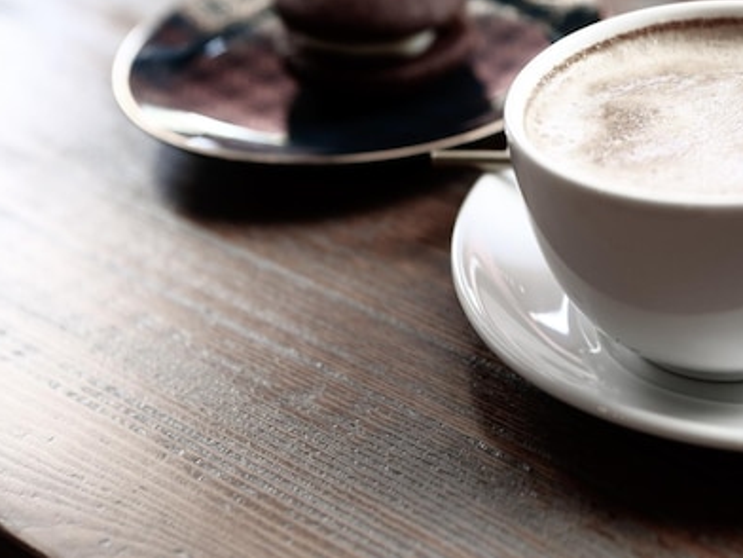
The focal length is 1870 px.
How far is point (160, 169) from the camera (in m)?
0.52
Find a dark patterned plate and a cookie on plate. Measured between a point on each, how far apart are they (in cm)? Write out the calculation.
Dark patterned plate: at (281, 120), depth ≈ 52.4 cm
Cookie on plate: at (374, 19), depth ≈ 52.1 cm
Offset in the image plane ≈ 3.8 cm
Depth offset = 52.4 − 52.1 = 0.3 cm
Distance = √(offset in the image plane² + depth offset²) = √(3.8² + 0.3²) = 3.8 cm
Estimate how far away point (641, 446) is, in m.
0.40
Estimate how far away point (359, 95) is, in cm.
52.8
